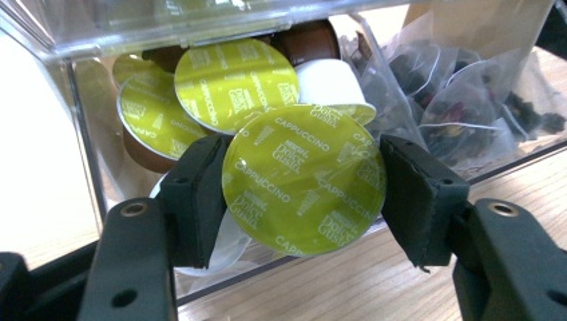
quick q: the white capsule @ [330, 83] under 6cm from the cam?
No
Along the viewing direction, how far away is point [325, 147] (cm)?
Close to 9.1cm.
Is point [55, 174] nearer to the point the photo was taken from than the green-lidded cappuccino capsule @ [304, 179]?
No
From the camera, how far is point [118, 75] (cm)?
It's about 16.2cm away.
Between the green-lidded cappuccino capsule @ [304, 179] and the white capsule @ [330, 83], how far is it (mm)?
The distance is about 65mm.
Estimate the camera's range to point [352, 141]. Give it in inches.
Estimated at 3.6in.
